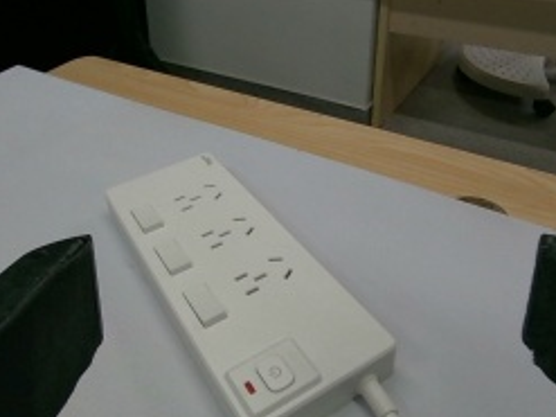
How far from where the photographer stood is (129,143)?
0.446 metres

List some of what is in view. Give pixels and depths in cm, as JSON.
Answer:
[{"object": "strip", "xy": [244, 291], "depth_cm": 26.8}]

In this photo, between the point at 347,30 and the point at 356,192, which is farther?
the point at 347,30

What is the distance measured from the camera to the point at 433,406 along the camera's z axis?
0.237 meters

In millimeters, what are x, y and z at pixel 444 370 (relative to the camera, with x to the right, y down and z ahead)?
(86, 84, 252)

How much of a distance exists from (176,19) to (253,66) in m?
0.346

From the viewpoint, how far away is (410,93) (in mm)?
1816

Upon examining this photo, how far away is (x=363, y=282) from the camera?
0.301 meters

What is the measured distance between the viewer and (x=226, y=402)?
0.733 feet

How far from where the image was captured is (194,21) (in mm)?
1754

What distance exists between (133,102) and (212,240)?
0.268 m

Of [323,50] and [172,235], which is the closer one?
[172,235]

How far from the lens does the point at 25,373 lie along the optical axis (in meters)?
0.068

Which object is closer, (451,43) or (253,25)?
(253,25)

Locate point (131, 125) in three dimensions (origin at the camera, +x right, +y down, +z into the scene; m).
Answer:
(-0.141, -0.080, 0.470)

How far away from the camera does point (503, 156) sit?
58.31 inches

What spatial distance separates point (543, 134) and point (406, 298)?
151.2 cm

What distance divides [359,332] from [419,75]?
1765mm
